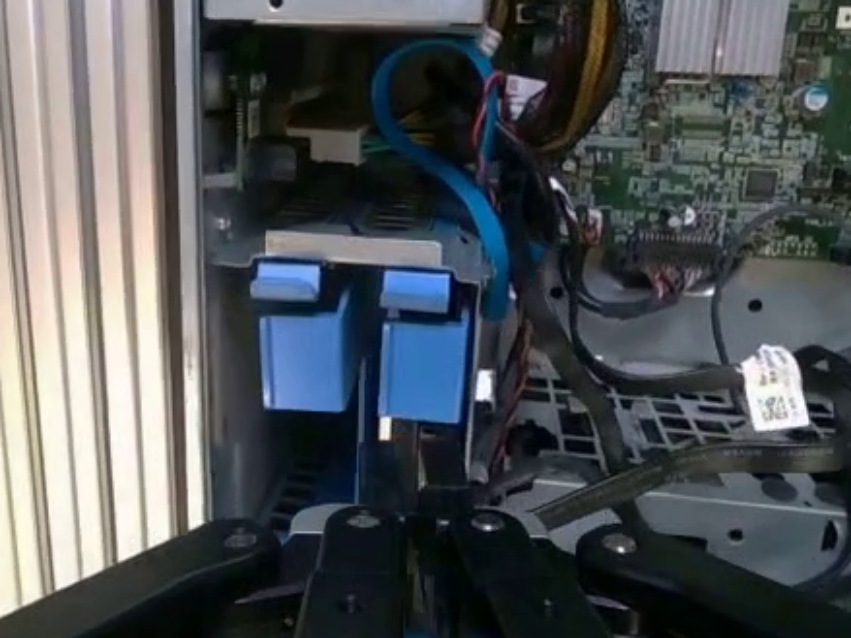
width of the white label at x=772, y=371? Around 0.6 inches.
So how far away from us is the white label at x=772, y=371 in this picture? Around 7.8 inches.
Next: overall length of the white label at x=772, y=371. Around 0.9 inches.
